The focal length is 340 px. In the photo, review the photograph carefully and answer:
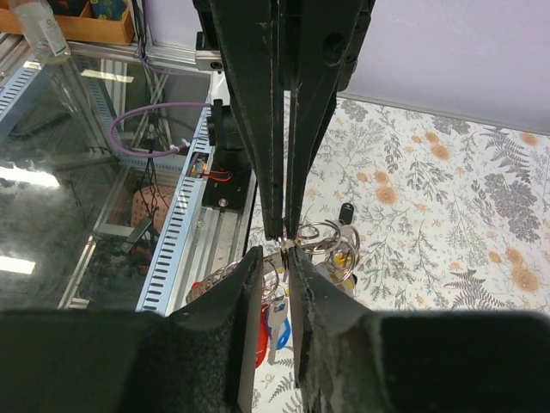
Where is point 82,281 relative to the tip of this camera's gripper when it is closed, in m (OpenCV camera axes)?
(-0.272, 0.081, 0.317)

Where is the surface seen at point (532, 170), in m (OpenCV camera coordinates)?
(0.528, -0.082, 0.690)

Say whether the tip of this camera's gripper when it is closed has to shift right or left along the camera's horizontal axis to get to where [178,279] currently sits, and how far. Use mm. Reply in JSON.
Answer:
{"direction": "left", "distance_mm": 143}

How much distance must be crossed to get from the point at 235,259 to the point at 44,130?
1.387 feet

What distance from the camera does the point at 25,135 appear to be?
583mm

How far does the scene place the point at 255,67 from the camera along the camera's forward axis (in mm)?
112

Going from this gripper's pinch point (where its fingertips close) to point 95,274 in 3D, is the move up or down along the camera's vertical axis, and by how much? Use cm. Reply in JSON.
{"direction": "down", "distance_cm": 7.3}

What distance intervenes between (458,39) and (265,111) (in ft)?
2.37

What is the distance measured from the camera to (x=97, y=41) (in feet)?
2.34

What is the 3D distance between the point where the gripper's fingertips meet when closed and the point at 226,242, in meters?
0.39

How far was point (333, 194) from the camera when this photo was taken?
0.60 m

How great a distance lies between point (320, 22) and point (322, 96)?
0.02m

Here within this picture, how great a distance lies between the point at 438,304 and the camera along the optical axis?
51.9cm

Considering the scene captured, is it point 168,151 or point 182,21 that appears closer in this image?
point 168,151

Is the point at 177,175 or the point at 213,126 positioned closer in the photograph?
the point at 213,126

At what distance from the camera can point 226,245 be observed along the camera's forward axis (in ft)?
1.71

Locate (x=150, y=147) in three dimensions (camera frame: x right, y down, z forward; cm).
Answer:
(-22.8, -11.2, 60.1)

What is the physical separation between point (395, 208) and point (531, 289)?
0.25m

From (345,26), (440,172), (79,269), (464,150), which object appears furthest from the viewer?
(464,150)

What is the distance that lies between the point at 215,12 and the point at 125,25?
0.74 meters

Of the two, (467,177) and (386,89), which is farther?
(386,89)

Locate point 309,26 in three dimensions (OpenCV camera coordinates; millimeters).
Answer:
(10, -57, 104)

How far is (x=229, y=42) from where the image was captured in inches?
4.22

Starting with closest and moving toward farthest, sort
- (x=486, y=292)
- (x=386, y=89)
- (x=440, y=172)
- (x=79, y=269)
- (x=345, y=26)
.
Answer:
1. (x=345, y=26)
2. (x=79, y=269)
3. (x=486, y=292)
4. (x=440, y=172)
5. (x=386, y=89)

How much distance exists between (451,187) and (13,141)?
79.5 centimetres

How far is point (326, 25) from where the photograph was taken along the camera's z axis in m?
0.10

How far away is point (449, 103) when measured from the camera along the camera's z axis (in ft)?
2.60
